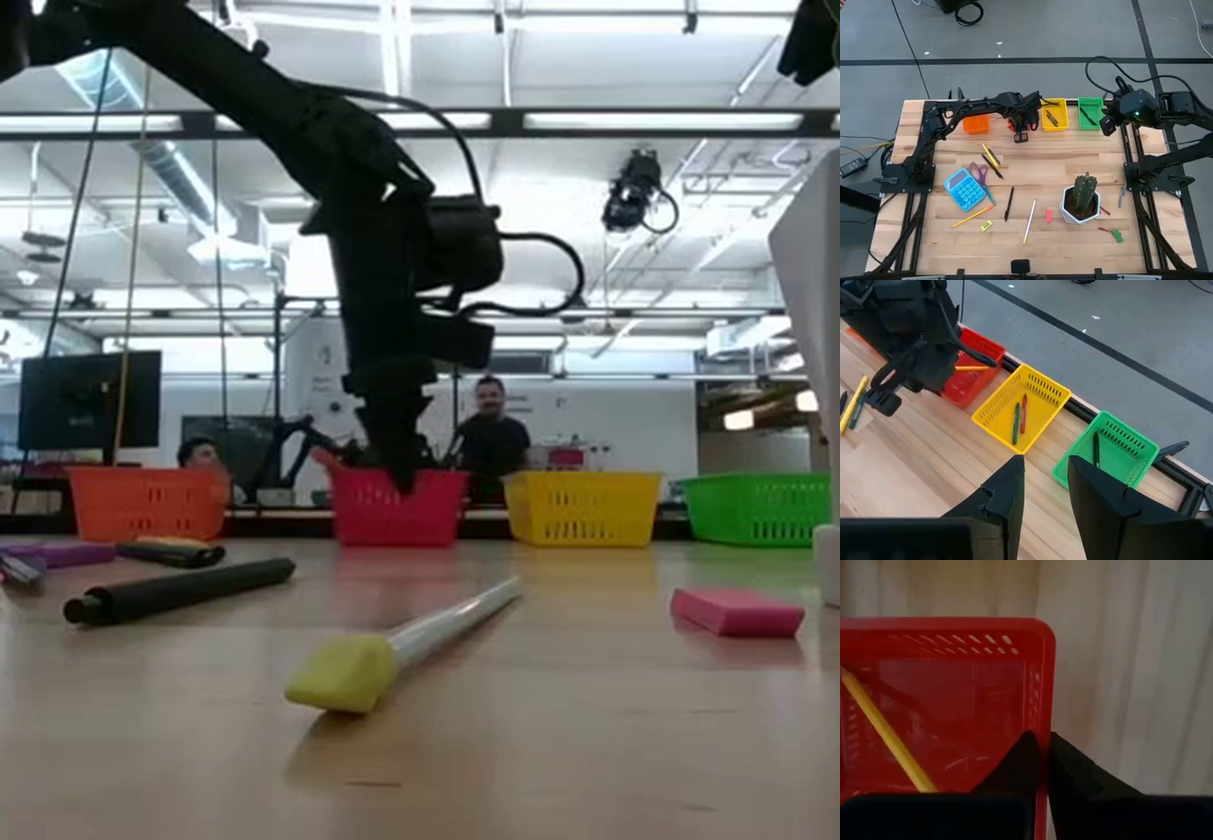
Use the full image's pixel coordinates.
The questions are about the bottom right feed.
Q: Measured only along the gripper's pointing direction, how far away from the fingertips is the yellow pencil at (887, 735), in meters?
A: 0.022
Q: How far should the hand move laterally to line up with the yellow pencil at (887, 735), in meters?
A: 0.081 left
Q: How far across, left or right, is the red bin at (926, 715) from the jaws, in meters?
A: 0.065 left
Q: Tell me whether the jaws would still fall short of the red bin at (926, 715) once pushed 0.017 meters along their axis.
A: yes
